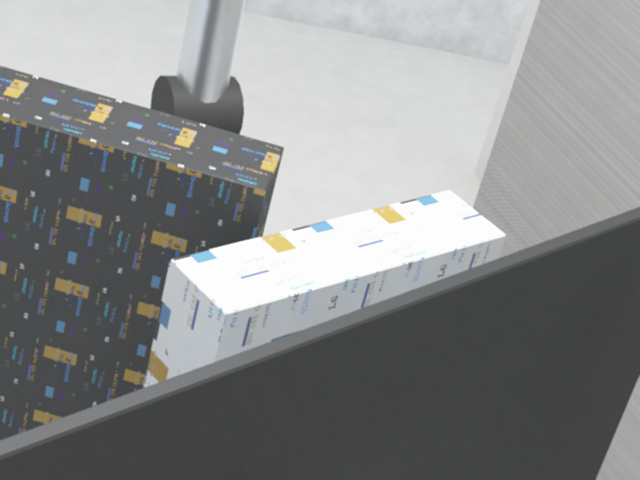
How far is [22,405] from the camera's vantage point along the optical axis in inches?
39.61

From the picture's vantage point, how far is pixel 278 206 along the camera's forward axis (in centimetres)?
297.0

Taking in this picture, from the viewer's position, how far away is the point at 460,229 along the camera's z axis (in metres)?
0.950

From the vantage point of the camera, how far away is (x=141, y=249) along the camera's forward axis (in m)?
0.931

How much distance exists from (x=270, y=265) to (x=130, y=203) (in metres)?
0.098

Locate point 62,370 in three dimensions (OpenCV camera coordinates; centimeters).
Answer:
(-15.8, 8.0, 98.6)

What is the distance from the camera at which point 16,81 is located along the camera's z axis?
935mm

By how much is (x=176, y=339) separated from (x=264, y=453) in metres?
0.243

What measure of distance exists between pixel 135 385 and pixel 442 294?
36.5 centimetres

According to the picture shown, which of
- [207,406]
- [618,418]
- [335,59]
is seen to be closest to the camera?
[207,406]

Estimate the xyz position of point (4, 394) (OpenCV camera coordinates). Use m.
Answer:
(-0.197, 0.097, 1.004)

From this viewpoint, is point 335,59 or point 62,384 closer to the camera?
point 62,384

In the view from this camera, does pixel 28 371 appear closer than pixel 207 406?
No

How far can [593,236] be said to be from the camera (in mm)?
729

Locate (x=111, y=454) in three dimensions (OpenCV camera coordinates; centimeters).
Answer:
(-7.3, 7.5, 56.4)

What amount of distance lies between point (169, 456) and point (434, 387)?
15.6 centimetres

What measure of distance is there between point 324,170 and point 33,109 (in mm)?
2213

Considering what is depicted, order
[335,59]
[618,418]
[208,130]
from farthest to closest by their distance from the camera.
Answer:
[335,59], [208,130], [618,418]

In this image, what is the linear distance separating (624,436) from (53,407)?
0.545 meters

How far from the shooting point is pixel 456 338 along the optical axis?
692 mm

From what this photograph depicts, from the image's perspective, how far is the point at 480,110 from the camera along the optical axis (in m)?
3.484

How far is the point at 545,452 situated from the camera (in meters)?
0.827
